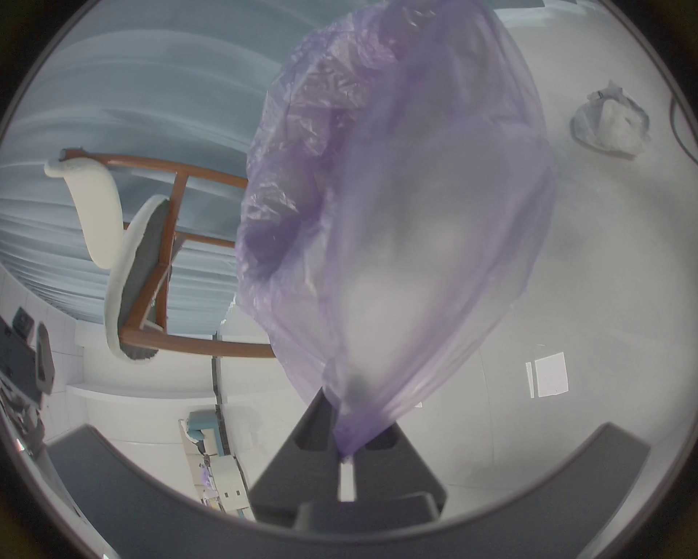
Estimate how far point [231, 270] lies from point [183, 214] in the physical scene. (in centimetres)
48.0 centimetres
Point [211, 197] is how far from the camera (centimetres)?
52.6 centimetres
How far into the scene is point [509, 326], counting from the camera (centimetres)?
17.8 centimetres
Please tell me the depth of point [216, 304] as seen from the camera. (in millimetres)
1464 millimetres
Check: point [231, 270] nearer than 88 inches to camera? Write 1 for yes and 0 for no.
1
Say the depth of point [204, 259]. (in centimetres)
78.4 centimetres
